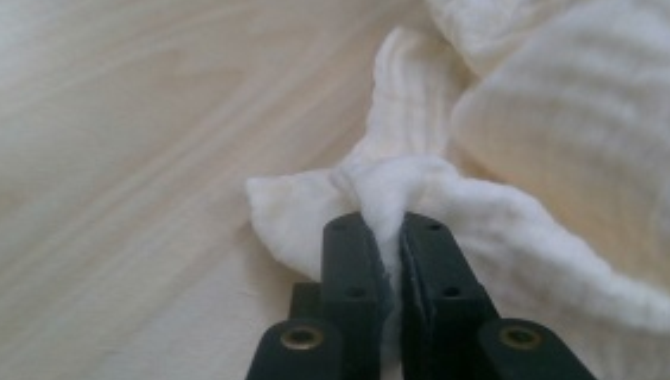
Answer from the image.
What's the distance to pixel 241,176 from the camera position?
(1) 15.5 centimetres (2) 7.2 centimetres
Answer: 1
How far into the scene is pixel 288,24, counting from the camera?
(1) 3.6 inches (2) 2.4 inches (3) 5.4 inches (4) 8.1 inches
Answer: 4
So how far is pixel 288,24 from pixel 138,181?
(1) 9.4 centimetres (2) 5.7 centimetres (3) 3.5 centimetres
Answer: 1
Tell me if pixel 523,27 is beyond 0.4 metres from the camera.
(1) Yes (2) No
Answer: 2
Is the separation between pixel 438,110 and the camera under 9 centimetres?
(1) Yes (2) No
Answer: 2
